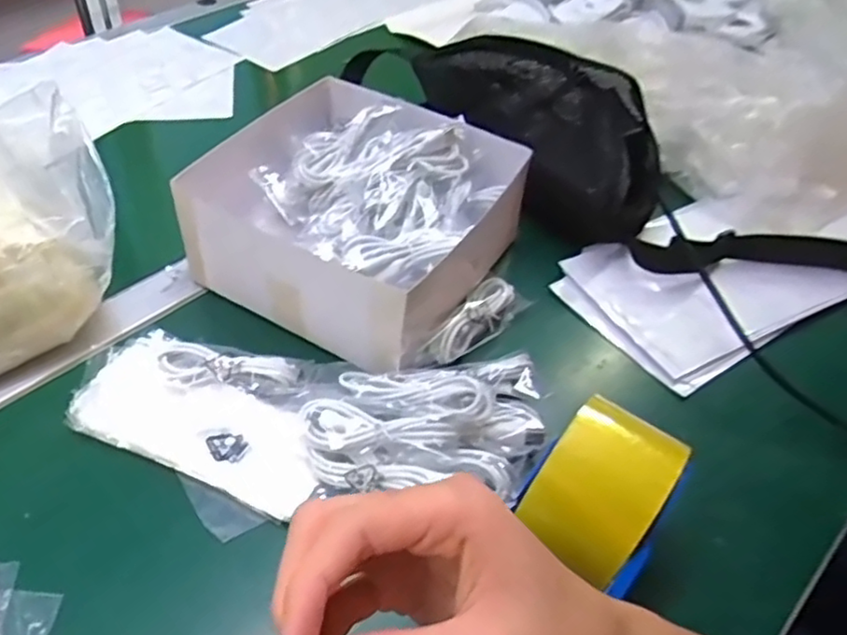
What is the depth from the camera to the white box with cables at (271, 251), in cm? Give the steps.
Edges: (213, 148), (481, 282)
Actual span across the line of sight: about 23.9 cm
Span in pixels = sqrt((481 - 213)^2 + (282 - 148)^2) = 300 px
Focal length: about 650 px
Distance from the camera = focal length * actual span / span in pixels = 650 * 23.9 / 300 = 51.8 cm
